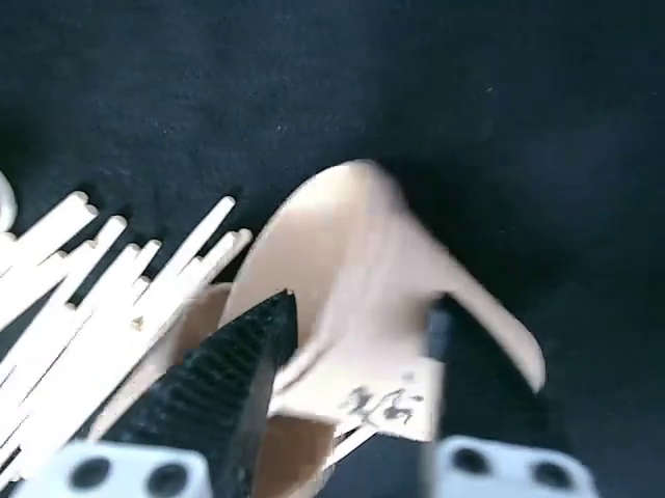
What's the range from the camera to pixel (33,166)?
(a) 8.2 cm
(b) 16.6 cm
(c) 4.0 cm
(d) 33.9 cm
b
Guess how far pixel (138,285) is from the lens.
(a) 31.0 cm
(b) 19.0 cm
b
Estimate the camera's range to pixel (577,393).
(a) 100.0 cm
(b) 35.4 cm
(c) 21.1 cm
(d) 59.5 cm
c
